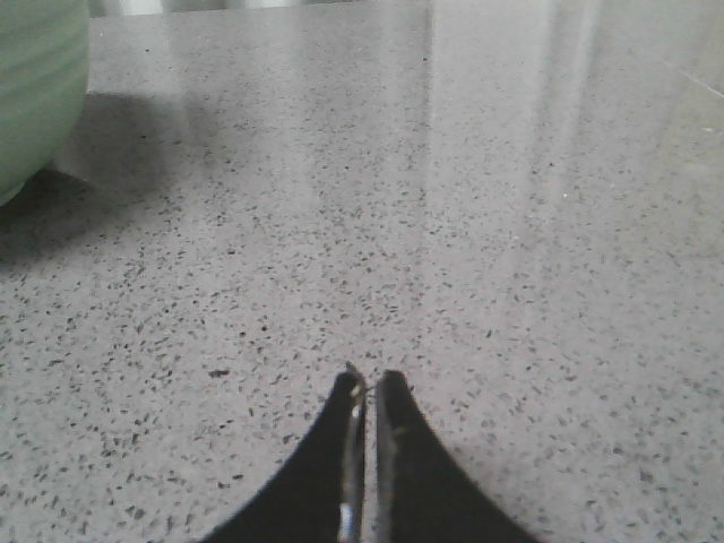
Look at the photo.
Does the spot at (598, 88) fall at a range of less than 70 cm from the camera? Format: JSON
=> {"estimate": true}
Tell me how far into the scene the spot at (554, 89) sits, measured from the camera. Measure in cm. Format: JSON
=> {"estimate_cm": 36.0}
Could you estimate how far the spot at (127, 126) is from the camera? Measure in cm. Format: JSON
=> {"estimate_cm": 33.0}
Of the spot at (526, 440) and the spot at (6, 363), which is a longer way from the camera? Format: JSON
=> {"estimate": "spot at (6, 363)"}
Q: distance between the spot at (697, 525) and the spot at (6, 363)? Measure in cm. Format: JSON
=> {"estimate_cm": 20.1}
